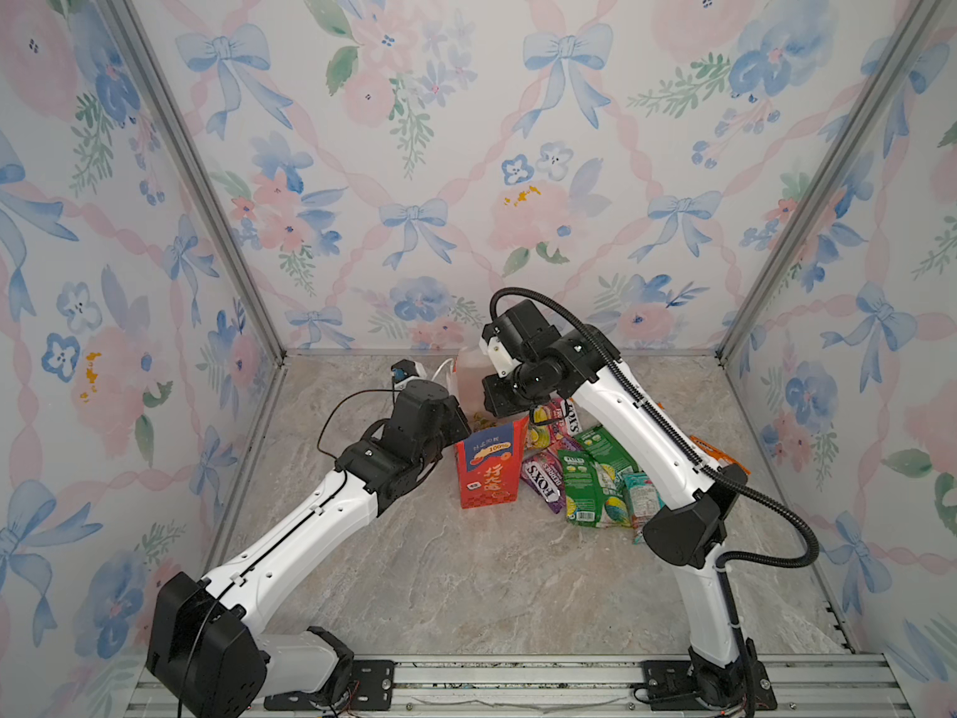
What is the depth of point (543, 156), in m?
0.90
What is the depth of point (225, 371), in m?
1.03
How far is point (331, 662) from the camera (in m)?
0.63
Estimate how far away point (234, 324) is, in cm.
107.3
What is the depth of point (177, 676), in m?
0.42
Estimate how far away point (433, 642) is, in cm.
80.0
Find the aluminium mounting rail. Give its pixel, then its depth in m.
(876, 717), 0.731 m
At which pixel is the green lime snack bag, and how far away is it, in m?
(582, 489), 0.935 m
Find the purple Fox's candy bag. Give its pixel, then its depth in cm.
(545, 473), 96.9 cm
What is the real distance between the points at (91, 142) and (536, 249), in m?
0.78
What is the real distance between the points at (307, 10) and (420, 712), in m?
1.10
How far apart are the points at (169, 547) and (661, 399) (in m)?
1.07
